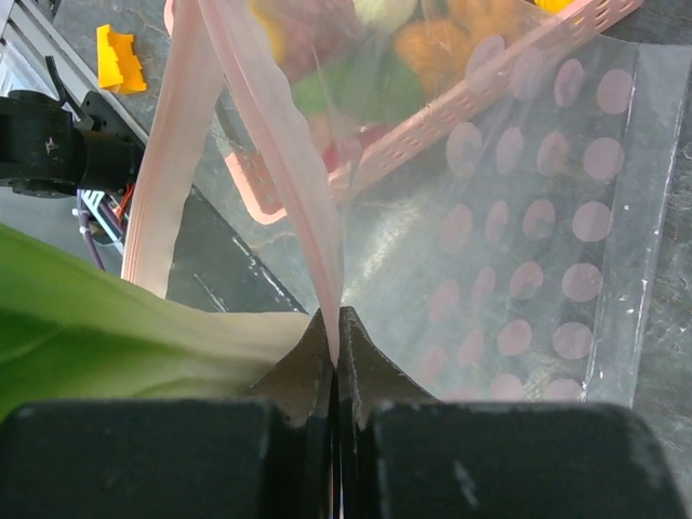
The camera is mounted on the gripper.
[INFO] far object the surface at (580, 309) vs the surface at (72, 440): The surface at (580, 309)
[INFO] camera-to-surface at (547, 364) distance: 33.1 cm
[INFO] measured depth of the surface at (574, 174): 31.8 cm
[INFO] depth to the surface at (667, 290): 29.6 cm
